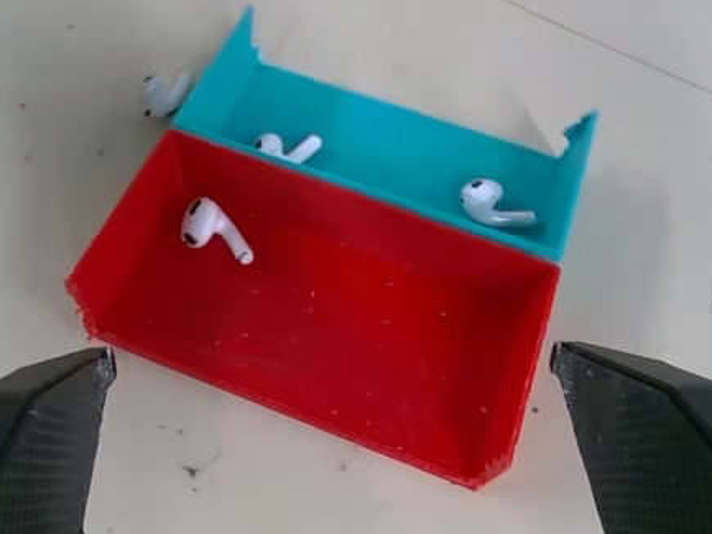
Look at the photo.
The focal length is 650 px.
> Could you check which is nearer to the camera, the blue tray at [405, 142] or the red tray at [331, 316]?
The red tray, it seems.
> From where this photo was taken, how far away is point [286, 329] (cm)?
Looks like 25.2 cm.
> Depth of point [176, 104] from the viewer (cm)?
About 29.2 cm from the camera.
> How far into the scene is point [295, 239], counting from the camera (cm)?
Point [295, 239] sits about 27.3 cm away.
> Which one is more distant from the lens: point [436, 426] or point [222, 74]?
That's point [222, 74].
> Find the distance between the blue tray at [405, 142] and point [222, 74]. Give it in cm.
About 8.7 cm apart.
